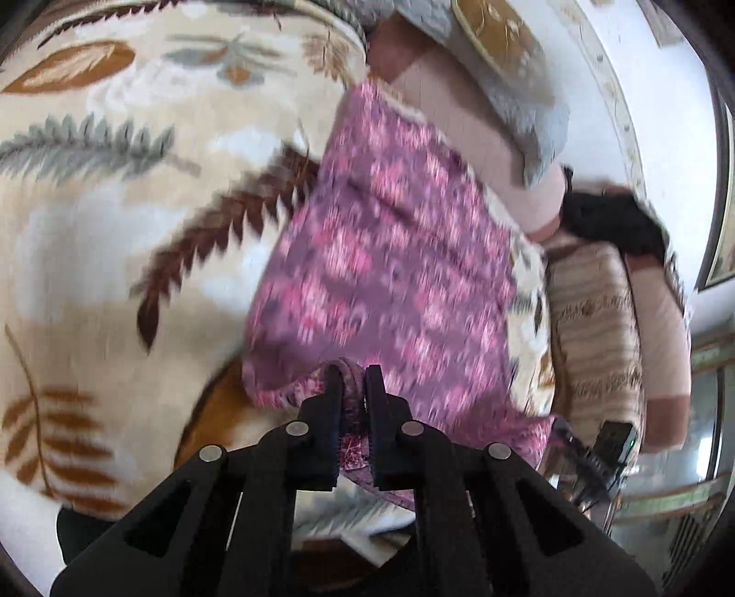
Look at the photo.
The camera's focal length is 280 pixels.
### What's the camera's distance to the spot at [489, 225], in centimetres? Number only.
48.0

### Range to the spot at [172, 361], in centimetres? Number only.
14.3

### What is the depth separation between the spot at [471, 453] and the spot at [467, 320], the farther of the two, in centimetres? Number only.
30.7

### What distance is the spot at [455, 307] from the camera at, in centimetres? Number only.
36.1

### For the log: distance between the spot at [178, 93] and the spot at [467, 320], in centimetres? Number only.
43.5

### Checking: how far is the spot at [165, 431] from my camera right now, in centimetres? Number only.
13.0

